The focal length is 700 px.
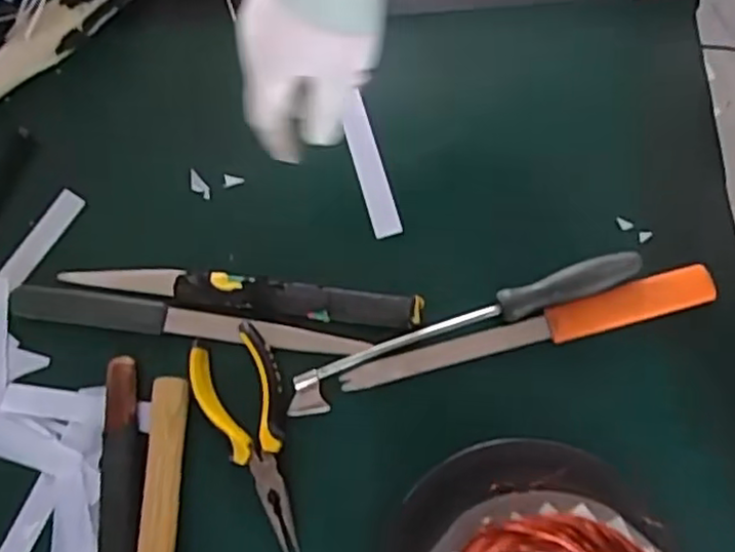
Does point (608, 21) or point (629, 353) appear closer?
point (629, 353)

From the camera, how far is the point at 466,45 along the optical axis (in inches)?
23.09

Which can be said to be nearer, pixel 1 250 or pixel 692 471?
pixel 692 471

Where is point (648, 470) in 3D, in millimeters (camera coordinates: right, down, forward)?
(194, 134, 479)

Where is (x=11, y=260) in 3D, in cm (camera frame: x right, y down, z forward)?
(-27.8, -1.2, 54.4)

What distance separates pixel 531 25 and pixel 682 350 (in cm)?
28.6

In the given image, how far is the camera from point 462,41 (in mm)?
585

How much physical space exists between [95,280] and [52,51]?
209mm

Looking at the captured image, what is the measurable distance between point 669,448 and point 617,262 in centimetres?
13.6

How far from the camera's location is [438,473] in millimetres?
476

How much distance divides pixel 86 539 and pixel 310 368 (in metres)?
0.191

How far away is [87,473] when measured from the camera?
0.494 m

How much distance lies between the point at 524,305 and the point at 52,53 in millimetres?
442

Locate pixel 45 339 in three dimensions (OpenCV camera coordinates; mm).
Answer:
(-242, 47, 523)

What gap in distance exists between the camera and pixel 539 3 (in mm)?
578

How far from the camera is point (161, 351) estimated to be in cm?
50.9

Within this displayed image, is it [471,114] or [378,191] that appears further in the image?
[471,114]

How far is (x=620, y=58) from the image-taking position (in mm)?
568

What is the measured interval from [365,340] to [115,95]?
314 millimetres

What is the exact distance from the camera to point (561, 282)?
0.492m

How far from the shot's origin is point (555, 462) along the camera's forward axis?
0.470 metres
